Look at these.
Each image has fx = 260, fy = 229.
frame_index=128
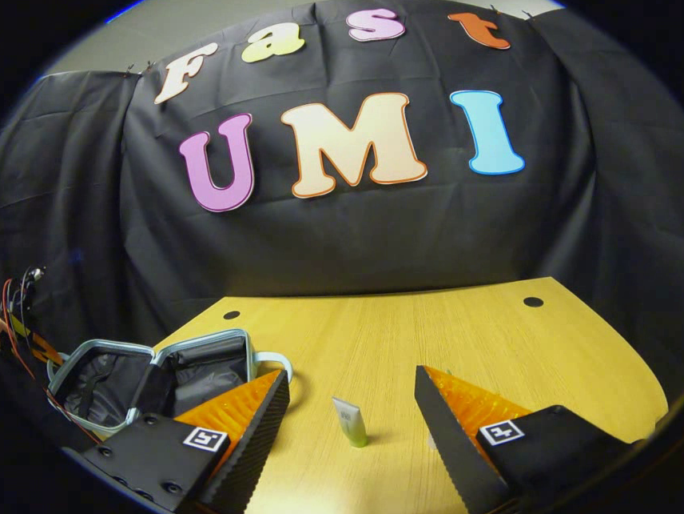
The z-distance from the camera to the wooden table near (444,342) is four hundred ninety-one millimetres.
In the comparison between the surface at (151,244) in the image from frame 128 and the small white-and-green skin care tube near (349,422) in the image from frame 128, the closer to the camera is the small white-and-green skin care tube near (349,422) in the image from frame 128.
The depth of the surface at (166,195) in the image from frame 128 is seven hundred seventy-four millimetres.
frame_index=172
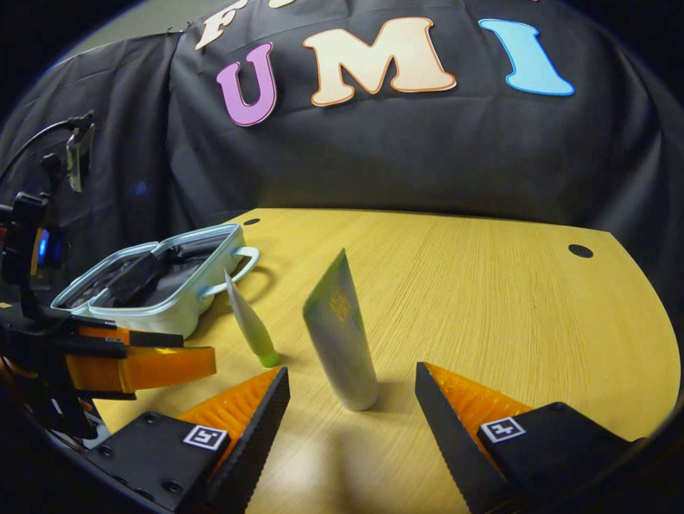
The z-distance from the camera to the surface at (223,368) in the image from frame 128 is four hundred sixty-two millimetres.
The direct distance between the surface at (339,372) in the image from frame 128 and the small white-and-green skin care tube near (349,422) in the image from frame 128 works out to two hundred nineteen millimetres.
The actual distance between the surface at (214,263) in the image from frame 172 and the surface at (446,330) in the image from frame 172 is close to three hundred sixty-seven millimetres.
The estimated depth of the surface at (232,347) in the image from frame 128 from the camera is four hundred ninety-seven millimetres.
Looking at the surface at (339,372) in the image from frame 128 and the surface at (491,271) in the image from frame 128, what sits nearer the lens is the surface at (339,372) in the image from frame 128.
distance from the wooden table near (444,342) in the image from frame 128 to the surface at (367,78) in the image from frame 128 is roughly eight hundred thirty-seven millimetres
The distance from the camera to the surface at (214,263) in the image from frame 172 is three hundred eighty-nine millimetres.
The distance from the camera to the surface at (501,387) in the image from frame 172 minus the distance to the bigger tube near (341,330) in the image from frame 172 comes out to forty-one millimetres.
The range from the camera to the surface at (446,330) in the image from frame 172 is two hundred seventy-five millimetres.
